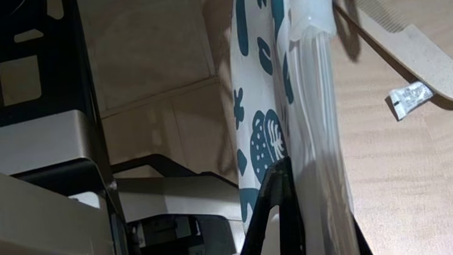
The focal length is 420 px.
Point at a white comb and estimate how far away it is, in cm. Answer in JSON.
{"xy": [395, 34], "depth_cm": 27.4}
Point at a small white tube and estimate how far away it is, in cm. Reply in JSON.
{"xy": [409, 96], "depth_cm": 26.6}
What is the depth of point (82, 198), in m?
0.380
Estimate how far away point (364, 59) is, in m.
0.285
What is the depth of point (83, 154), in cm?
38.5
